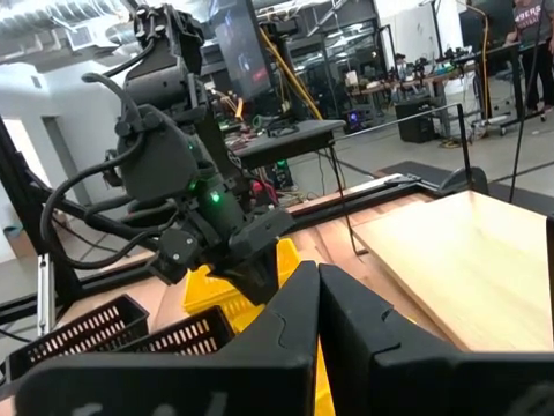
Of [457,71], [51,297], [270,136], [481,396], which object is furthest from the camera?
[457,71]

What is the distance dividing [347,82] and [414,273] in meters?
4.15

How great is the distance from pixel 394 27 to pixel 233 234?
4.55 metres

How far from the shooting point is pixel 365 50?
4.26 m

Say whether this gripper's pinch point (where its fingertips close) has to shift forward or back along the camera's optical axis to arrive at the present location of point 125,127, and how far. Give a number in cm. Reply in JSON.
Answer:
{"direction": "forward", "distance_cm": 19.5}

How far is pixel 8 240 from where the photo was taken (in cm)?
390.7

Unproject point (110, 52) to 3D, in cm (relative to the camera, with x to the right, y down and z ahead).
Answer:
(-189.3, -176.6, 426.5)

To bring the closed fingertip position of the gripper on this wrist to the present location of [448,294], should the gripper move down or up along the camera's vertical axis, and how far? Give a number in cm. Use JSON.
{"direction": "down", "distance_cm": 7.1}

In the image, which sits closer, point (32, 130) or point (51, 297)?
point (51, 297)

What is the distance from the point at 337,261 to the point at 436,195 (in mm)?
266

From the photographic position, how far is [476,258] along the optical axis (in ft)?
1.42

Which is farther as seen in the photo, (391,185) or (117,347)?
(391,185)

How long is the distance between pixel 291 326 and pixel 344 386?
0.02m

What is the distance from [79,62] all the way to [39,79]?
461 millimetres

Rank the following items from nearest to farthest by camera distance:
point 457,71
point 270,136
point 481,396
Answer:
point 481,396 < point 270,136 < point 457,71

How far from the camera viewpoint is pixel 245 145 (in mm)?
1194

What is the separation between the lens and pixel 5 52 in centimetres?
390.7

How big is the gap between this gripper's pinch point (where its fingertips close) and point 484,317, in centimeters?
30.0

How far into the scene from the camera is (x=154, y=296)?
64.3 centimetres

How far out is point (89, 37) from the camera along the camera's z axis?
4.04m

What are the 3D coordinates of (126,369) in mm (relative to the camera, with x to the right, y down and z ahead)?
(-14, 15, 35)

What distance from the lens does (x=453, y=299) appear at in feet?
1.22

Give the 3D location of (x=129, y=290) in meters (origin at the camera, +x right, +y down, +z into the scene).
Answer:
(-0.275, 0.155, 0.703)

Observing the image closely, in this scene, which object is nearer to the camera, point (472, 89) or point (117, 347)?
point (117, 347)

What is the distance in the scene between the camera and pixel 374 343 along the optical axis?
0.197 feet

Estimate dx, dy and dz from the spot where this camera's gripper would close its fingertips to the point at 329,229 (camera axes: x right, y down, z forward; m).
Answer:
(0.088, 0.022, 0.601)

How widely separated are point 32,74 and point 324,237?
471.8cm
